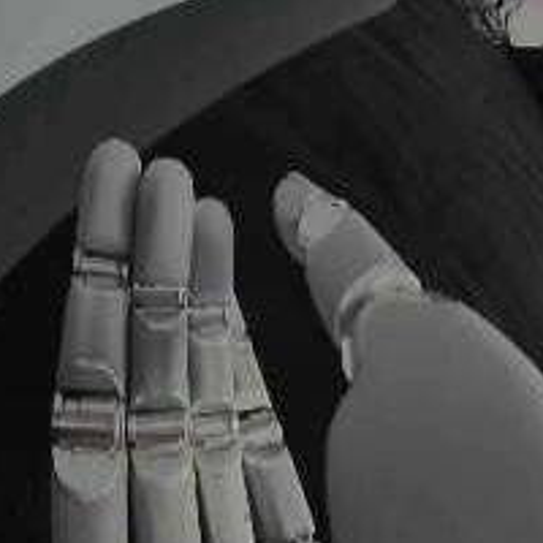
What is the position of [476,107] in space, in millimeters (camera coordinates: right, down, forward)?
(905, -632, 1455)

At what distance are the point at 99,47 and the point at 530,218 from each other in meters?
1.678

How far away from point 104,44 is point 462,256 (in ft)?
3.490

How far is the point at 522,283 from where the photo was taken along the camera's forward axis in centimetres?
113.6

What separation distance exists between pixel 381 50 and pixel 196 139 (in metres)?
0.845

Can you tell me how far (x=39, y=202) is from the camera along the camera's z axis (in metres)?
0.243

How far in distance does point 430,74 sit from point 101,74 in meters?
1.464

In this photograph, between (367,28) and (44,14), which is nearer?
(44,14)

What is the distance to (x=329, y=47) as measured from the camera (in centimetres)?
109.9

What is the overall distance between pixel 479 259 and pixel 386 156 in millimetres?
403

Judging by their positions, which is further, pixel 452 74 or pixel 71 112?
pixel 452 74

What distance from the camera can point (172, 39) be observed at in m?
0.261

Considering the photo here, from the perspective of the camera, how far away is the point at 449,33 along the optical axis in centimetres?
164.3

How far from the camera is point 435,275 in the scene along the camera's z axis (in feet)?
3.031

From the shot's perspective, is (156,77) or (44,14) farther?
(156,77)

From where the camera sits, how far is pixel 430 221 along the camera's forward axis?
3.303ft

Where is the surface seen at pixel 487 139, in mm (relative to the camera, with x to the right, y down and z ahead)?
(918, -492, 1393)

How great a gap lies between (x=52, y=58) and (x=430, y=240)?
986 millimetres

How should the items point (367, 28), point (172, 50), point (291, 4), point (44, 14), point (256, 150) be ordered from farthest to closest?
point (367, 28)
point (256, 150)
point (291, 4)
point (172, 50)
point (44, 14)

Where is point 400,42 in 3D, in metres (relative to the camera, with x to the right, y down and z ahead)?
(0.496, -0.764, 1.342)

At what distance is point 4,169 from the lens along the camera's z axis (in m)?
0.193

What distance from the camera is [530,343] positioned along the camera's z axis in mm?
1027

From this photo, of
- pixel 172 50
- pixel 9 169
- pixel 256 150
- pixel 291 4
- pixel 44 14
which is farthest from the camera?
pixel 256 150
